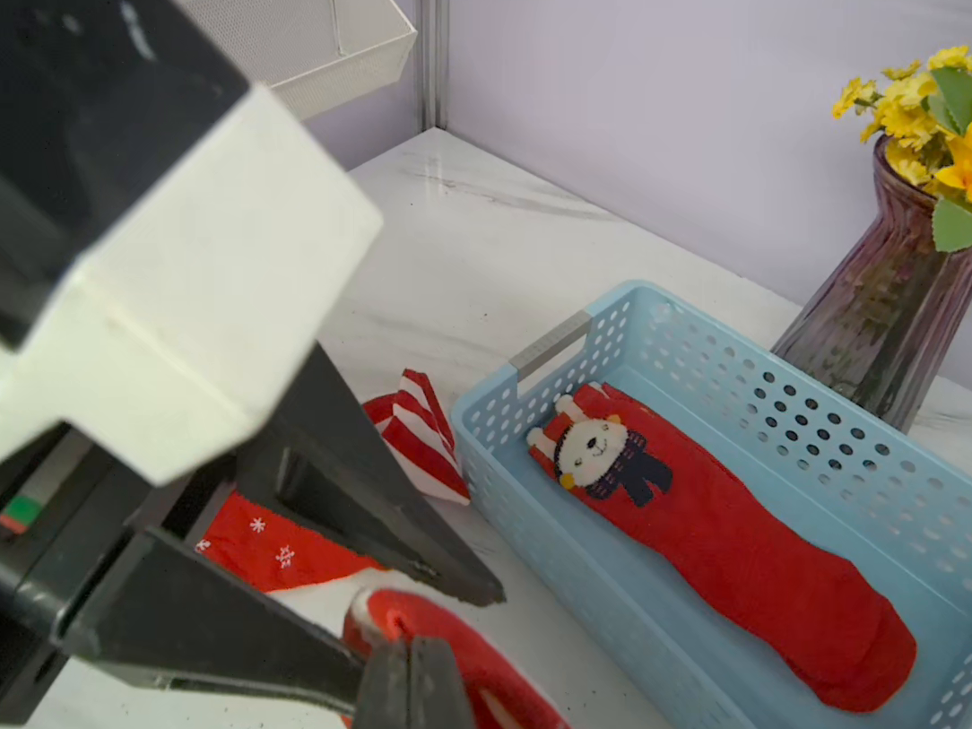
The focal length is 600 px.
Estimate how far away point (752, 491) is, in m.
0.443
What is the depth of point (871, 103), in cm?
36.7
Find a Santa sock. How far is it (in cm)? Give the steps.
Location: (627, 463)
Opposite edges: (692, 587), (760, 505)
Size in the image = sqrt((760 - 692)^2 + (587 - 505)^2) = 107 px
True size ≈ 7.4 cm
Depth = focal length * true size / size in the image = 600 * 7.4 / 107 = 41.5 cm
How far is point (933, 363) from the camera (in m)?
0.399
